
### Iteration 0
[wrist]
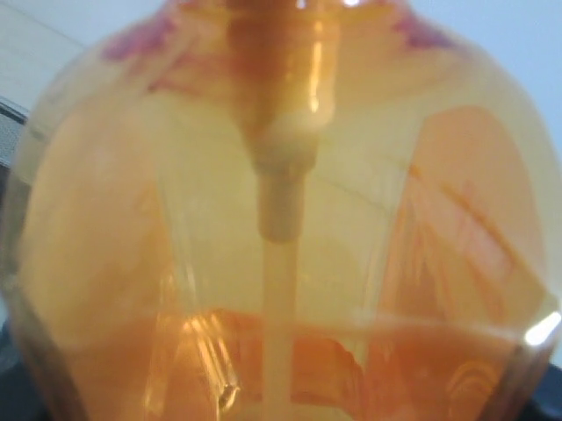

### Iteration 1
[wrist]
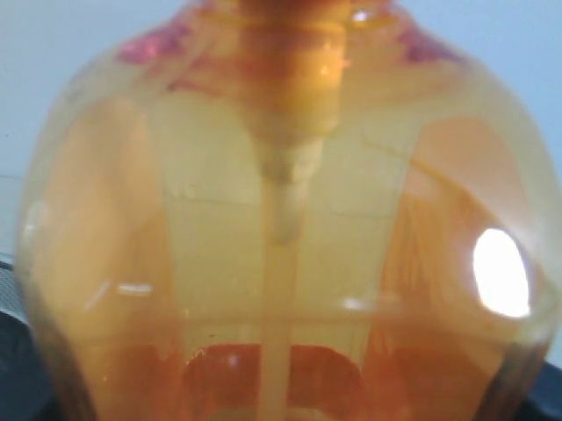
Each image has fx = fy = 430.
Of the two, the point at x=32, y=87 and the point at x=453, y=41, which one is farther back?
the point at x=32, y=87
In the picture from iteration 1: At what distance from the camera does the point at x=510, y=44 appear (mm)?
about 321 millimetres
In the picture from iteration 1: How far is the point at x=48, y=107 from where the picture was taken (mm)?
about 404 millimetres
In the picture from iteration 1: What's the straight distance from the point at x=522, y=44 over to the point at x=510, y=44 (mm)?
about 9 millimetres
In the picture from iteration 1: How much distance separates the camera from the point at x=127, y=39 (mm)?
about 358 millimetres
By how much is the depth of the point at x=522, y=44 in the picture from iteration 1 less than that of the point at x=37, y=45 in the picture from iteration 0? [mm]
51 millimetres
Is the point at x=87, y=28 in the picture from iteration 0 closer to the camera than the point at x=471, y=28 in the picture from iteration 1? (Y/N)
N
